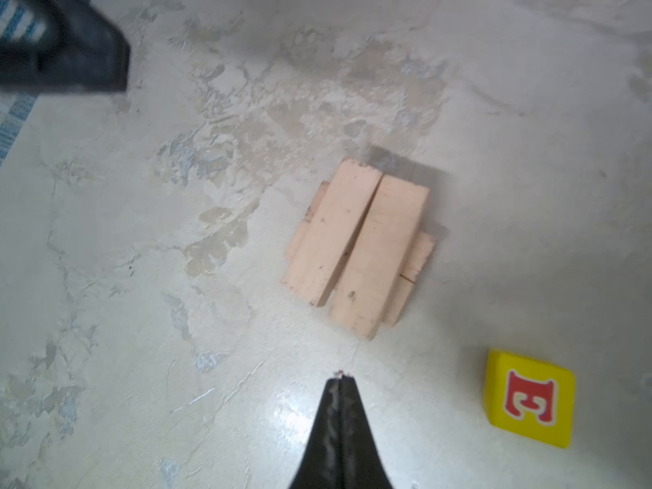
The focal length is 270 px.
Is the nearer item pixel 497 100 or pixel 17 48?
pixel 17 48

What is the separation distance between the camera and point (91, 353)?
23.3 centimetres

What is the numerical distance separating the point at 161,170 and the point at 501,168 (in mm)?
255

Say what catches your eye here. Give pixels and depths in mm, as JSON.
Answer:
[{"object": "yellow lettered block", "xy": [528, 397], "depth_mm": 112}]

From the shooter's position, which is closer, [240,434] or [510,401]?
[510,401]

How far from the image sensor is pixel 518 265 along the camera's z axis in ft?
0.45

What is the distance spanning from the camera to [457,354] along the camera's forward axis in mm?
142

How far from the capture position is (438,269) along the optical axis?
15.1cm

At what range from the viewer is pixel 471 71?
16.2 cm

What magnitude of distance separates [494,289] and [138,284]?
25.3 cm

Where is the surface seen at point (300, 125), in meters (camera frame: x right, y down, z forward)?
(-0.017, -0.080, 0.200)

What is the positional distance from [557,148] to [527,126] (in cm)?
1.9

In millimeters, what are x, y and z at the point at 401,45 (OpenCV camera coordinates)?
(52, -126, 182)

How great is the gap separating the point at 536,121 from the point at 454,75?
0.177 ft

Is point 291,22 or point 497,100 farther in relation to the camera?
point 291,22

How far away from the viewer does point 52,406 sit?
23.9 centimetres

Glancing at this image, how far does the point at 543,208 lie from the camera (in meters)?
0.14

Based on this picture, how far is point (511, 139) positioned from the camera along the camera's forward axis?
0.488 ft
